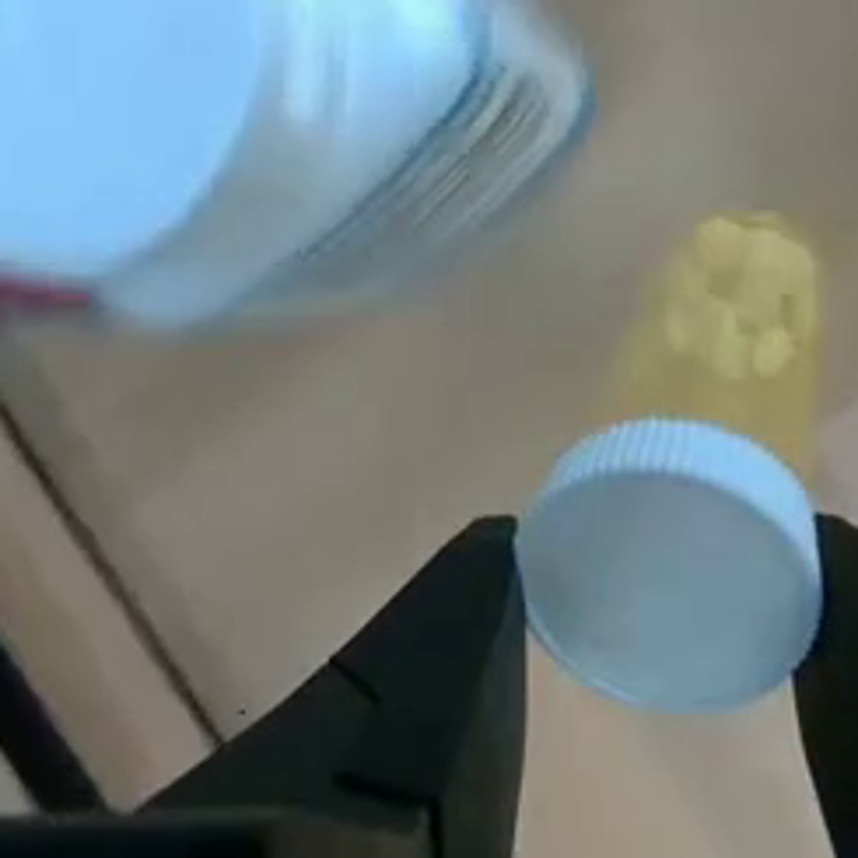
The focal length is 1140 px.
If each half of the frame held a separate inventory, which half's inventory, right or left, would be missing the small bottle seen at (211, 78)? right
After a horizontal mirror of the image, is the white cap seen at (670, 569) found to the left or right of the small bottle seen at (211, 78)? left
